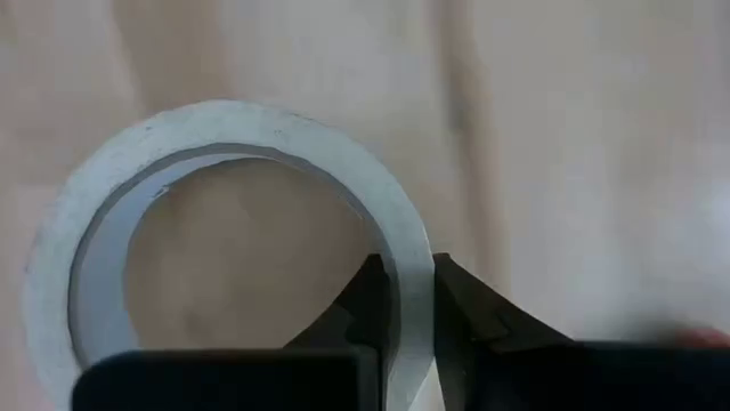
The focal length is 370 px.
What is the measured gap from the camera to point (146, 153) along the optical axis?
0.300 feet

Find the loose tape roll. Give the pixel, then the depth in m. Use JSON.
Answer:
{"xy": [229, 244], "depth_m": 0.115}

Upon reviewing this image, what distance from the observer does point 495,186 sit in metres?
0.114

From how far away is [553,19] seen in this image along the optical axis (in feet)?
0.359

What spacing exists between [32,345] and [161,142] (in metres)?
0.061

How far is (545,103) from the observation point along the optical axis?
112mm

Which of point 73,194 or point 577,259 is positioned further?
point 577,259

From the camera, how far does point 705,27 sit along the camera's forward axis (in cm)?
11.0

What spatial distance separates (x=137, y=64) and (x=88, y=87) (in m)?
0.016

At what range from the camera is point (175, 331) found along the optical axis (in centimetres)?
11.7

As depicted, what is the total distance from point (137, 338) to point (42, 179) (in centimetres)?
5.7

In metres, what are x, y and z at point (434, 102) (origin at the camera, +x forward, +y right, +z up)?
(0.111, 0.019, 0.031)

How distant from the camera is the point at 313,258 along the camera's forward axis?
0.116m

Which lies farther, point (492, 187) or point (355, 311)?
point (492, 187)

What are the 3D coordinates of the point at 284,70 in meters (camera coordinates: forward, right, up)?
(0.109, -0.026, 0.041)

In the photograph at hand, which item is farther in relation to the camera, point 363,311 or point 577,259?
point 577,259

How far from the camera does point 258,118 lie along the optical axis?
9.1cm

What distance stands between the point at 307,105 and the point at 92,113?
0.064m
